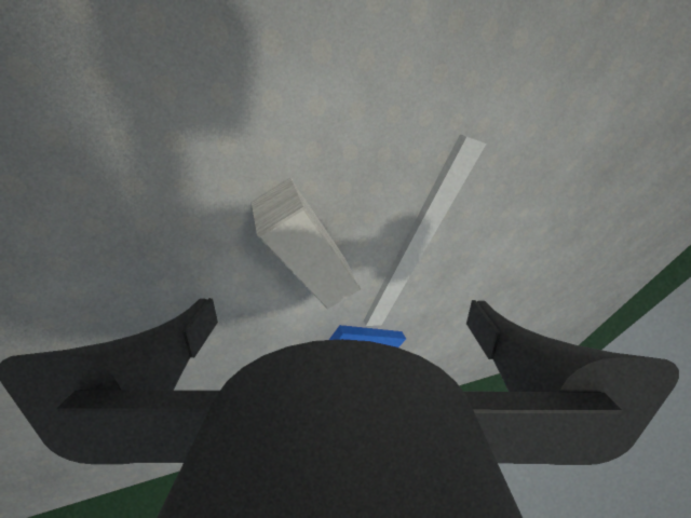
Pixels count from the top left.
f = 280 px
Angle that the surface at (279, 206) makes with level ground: 90°
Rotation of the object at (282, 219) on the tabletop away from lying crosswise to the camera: 65°
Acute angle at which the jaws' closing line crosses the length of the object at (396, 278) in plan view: 72°
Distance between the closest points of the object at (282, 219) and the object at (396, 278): 3.8 cm
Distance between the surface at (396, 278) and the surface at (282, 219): 10.6 cm
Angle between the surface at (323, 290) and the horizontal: 0°
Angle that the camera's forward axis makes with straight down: 44°
